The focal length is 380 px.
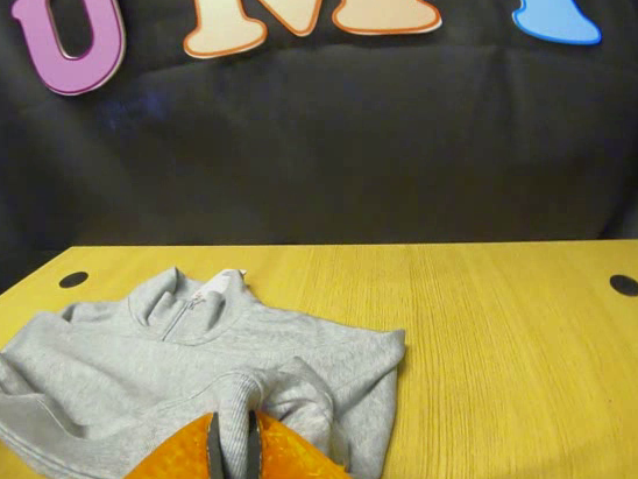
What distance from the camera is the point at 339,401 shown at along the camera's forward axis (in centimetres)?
27.6

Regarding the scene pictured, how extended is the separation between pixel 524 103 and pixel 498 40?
111 millimetres

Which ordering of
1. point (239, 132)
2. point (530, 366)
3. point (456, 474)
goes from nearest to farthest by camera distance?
1. point (456, 474)
2. point (530, 366)
3. point (239, 132)

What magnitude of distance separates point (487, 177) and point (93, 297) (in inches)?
25.59

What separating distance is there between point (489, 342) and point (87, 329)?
1.558 feet

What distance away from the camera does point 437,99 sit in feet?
1.589

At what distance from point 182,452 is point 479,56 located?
23.04 inches

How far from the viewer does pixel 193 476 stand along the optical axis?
0.085 metres

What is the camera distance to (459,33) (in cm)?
43.0

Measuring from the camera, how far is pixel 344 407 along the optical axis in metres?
0.273

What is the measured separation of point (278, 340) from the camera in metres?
0.366

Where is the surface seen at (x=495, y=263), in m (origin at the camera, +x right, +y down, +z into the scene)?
(0.274, 0.039, 0.526)

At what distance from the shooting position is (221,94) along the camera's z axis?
50.8 cm

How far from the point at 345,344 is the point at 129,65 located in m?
0.556

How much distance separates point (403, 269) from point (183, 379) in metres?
0.348

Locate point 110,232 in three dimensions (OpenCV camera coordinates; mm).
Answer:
(-412, -19, 661)

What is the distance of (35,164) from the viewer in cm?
58.9

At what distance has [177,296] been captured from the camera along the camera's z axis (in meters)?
0.455

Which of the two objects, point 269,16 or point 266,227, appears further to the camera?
point 266,227

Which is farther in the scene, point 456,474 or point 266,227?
point 266,227

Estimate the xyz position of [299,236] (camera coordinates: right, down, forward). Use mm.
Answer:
(-32, -7, 625)

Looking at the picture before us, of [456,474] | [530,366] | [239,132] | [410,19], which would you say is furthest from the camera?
[239,132]

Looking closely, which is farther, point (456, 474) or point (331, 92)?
point (331, 92)
